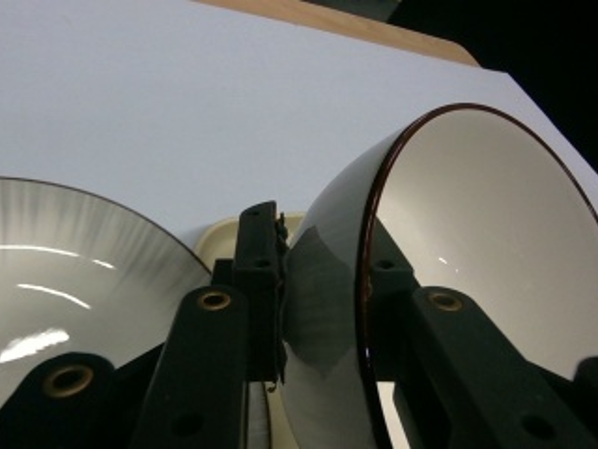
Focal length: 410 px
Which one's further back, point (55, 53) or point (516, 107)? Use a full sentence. Checking point (55, 53) against point (516, 107), the farther from the camera turns out to be point (516, 107).
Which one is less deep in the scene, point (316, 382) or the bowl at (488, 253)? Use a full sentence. In the depth comparison of point (316, 382) and the bowl at (488, 253), the closer one is point (316, 382).
